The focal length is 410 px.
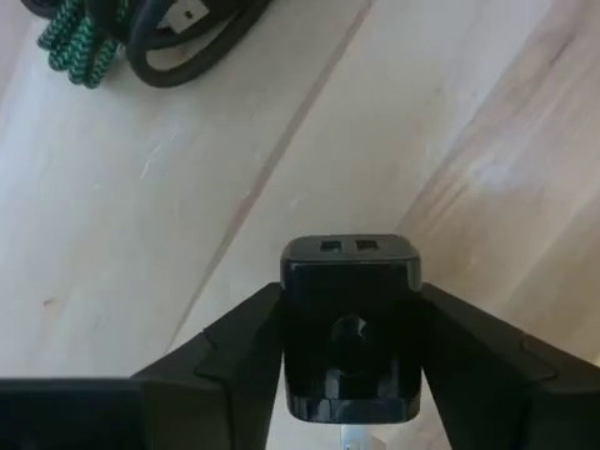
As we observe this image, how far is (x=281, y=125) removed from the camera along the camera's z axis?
0.13 metres

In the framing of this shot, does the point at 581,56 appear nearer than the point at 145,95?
Yes

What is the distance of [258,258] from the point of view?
5.58 inches

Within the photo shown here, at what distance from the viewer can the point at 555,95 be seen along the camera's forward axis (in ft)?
0.39

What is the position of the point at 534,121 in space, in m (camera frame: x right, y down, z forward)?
(0.071, -0.031, 0.120)

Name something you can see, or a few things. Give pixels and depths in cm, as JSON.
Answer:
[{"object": "small black charger block", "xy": [350, 328], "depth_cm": 9.1}]

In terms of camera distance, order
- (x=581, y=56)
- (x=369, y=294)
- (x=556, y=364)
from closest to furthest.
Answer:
(x=556, y=364) → (x=369, y=294) → (x=581, y=56)

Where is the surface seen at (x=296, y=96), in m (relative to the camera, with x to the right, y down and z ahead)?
(-0.001, -0.041, 0.130)

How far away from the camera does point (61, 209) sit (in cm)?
15.0

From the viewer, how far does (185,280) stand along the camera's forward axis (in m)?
0.15

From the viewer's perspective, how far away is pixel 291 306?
92mm

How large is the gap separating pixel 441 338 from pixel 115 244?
0.12 m

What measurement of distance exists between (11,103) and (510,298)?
184 millimetres

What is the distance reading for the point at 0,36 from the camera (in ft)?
0.46

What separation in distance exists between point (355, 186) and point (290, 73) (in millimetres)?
41

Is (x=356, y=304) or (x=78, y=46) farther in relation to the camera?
(x=78, y=46)

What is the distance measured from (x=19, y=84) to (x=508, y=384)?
17.0 cm

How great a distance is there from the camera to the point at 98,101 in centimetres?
14.0
